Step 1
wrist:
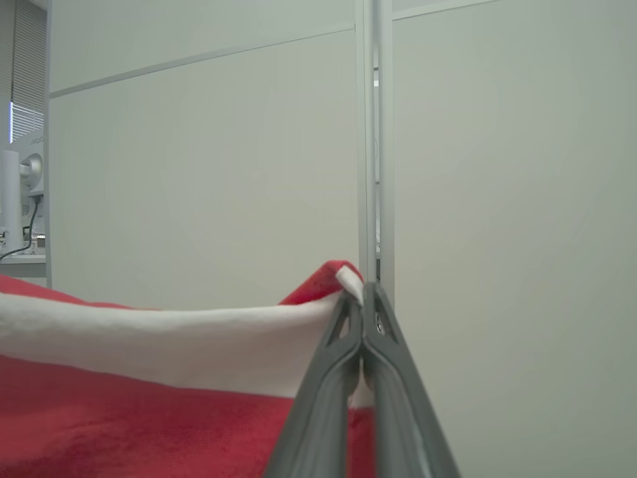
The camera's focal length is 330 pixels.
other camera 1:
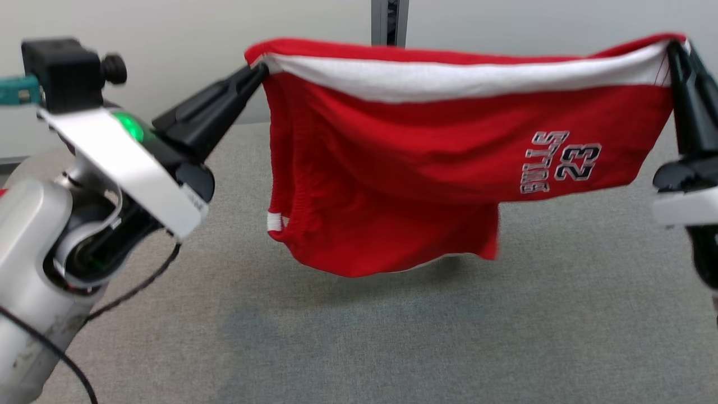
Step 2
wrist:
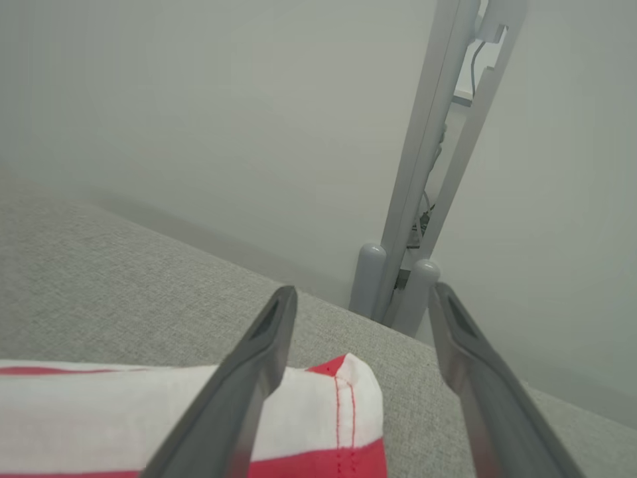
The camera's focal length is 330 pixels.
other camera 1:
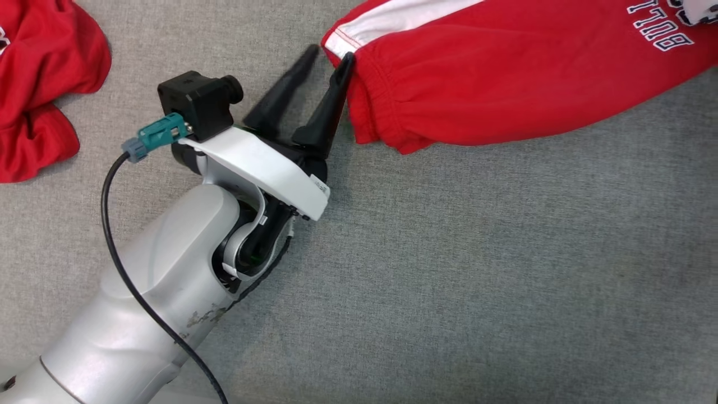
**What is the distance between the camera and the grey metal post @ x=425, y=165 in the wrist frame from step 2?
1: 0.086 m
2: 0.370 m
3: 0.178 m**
2

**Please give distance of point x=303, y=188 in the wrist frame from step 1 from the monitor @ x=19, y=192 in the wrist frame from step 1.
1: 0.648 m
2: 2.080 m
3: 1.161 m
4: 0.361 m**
3

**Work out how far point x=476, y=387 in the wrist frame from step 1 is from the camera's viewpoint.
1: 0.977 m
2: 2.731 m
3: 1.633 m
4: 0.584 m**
4

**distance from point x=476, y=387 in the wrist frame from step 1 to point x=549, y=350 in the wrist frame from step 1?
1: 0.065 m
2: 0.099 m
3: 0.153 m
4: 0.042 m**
3

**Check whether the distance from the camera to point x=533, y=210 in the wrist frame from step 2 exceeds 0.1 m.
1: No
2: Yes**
2

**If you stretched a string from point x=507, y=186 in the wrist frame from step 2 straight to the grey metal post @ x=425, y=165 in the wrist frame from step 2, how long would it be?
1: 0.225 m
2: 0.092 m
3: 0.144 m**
2

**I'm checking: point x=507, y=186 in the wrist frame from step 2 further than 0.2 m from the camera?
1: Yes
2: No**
1

